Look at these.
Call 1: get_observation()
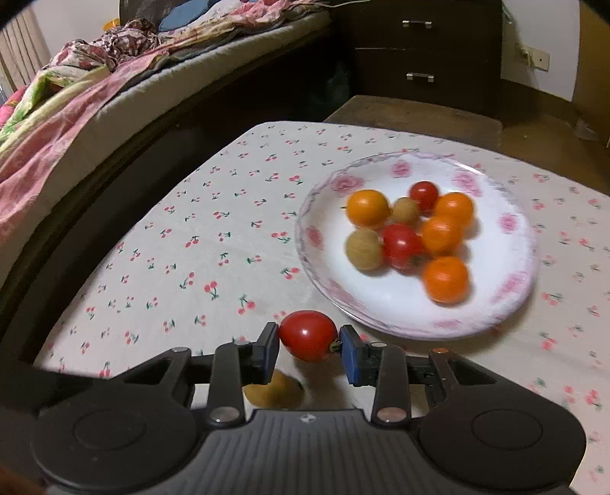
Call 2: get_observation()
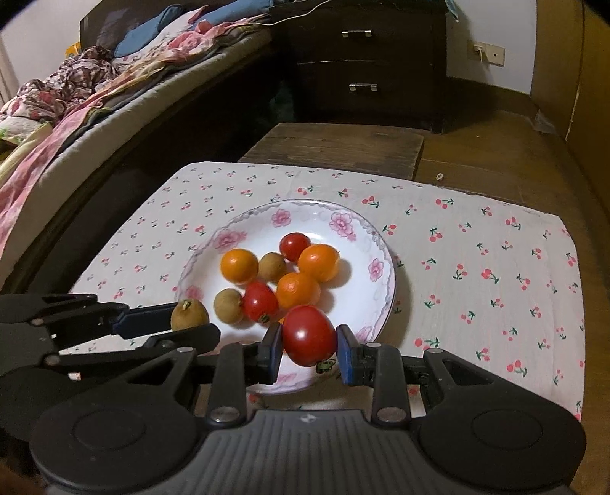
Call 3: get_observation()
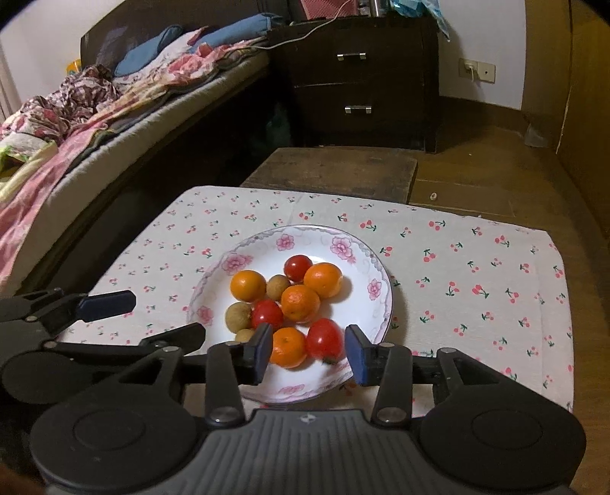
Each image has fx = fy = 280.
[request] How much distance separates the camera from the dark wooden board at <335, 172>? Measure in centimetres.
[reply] 45 centimeters
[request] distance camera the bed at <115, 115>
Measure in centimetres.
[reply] 42 centimeters
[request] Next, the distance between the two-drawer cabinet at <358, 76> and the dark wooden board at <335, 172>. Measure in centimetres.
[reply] 60 centimeters
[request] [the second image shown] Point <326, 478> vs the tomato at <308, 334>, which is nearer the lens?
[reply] Point <326, 478>
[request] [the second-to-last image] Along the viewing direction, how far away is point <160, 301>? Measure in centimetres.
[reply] 28 centimeters
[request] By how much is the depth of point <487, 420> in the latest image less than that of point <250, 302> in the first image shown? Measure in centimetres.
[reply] 17 centimeters
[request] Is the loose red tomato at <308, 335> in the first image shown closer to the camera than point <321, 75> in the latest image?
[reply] Yes
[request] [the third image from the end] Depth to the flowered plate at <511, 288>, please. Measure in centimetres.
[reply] 15 centimeters
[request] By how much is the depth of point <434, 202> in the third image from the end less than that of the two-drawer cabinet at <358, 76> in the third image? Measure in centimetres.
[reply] 57 centimeters
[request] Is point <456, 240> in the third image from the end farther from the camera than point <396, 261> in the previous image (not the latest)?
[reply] No
